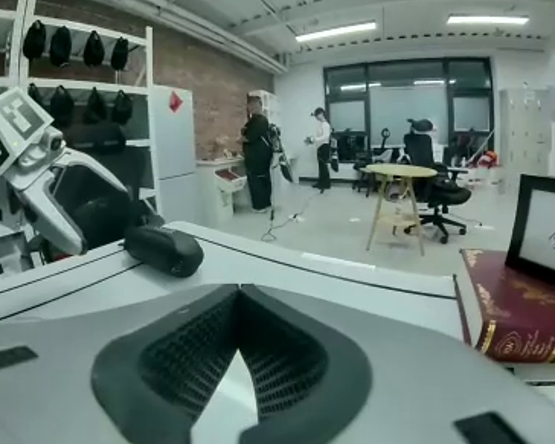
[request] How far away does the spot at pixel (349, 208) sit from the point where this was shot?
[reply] 3.2 m
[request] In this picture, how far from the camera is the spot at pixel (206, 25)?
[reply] 2.1 m
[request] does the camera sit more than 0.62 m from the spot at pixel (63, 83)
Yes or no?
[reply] yes
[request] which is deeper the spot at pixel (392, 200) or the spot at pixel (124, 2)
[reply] the spot at pixel (392, 200)
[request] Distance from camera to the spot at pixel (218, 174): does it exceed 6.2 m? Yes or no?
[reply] no
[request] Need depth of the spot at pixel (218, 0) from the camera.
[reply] 2.0 m
